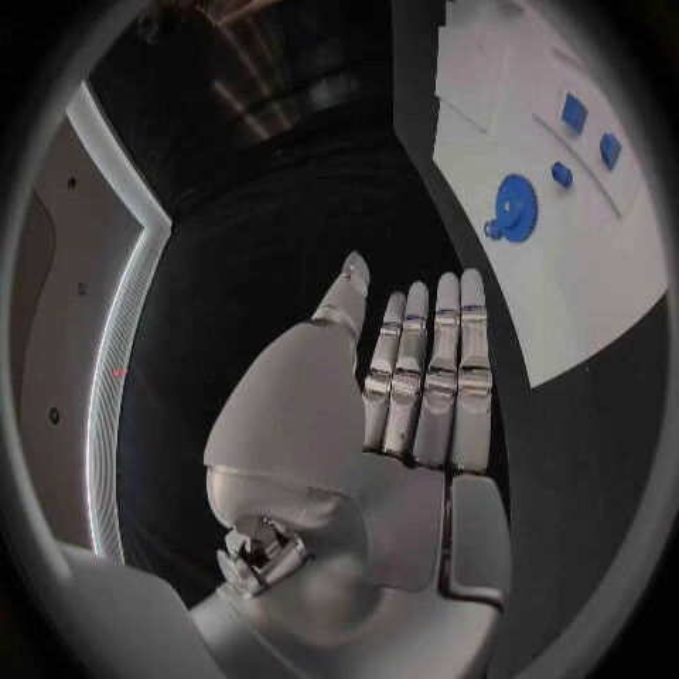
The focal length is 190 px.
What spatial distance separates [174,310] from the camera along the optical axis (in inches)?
36.80

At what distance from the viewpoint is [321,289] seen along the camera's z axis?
2.459 feet

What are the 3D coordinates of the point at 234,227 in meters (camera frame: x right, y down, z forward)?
(-0.667, -0.571, 1.015)

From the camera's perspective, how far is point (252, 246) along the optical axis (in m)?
0.918

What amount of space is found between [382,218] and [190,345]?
1074 mm

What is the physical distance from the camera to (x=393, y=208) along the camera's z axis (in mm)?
818

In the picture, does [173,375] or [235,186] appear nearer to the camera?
[173,375]

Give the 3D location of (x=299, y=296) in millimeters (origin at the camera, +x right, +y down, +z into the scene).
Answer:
(-173, -148, 766)

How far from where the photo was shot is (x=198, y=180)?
1097 millimetres

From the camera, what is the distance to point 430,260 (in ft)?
2.303

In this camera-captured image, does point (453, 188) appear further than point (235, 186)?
No

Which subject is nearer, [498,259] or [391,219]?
[498,259]

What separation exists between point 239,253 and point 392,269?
31.14 inches

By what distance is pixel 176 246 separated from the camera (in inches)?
45.54

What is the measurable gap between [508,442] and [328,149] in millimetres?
1415

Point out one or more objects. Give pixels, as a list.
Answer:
- gear [515,211]

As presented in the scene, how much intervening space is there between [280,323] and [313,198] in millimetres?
598

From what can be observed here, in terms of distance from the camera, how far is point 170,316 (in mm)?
931
